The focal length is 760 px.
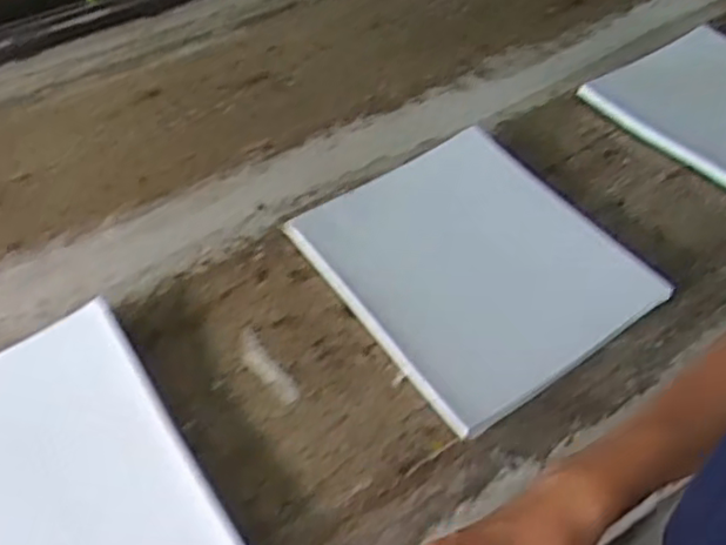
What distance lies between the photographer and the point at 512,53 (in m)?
0.934

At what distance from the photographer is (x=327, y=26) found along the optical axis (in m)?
0.974

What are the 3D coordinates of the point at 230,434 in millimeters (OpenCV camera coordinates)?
(-100, 122, 571)

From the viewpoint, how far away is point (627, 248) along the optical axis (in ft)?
2.241

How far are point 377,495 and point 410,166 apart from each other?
341mm

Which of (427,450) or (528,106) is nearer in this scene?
(427,450)

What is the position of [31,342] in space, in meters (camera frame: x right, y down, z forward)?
(-0.264, 0.056, 0.602)

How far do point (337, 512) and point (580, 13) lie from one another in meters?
0.761

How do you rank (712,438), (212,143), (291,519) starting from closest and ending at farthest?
(712,438)
(291,519)
(212,143)

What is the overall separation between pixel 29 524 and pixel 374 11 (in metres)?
0.755

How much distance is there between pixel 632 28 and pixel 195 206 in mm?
611

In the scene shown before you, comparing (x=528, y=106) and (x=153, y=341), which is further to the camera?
(x=528, y=106)

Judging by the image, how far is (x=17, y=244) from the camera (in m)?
0.720

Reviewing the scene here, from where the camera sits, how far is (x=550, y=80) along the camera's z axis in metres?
0.886

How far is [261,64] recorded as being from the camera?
36.68 inches

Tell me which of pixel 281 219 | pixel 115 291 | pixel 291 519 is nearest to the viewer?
pixel 291 519

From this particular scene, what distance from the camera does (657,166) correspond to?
2.534 feet

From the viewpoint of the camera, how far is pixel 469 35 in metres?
0.947

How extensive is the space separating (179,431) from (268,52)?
550 millimetres

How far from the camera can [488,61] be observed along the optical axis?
0.902 meters

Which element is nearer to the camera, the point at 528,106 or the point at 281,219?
the point at 281,219

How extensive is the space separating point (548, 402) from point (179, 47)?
0.675 metres

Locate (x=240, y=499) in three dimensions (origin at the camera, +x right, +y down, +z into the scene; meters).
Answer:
(-0.086, 0.160, 0.531)
